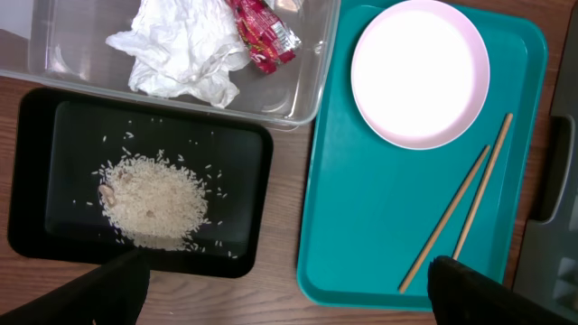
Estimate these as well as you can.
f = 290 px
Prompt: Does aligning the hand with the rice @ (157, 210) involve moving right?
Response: nope

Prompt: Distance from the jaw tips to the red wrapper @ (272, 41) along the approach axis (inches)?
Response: 12 inches

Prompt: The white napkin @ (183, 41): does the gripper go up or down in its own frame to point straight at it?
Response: up

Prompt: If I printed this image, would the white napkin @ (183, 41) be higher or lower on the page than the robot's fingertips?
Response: higher

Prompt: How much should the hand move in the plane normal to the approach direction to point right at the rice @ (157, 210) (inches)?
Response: left by 7 inches and down by 6 inches

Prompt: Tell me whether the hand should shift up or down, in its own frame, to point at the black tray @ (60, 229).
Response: down

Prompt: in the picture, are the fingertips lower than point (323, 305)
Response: nope

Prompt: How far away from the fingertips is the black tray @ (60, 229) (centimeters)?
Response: 39 centimeters

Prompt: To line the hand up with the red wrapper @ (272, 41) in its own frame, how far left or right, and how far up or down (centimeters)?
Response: left by 2 centimeters and up by 5 centimeters

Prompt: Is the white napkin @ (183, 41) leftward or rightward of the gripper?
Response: left

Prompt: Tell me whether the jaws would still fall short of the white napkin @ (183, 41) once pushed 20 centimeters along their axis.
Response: yep

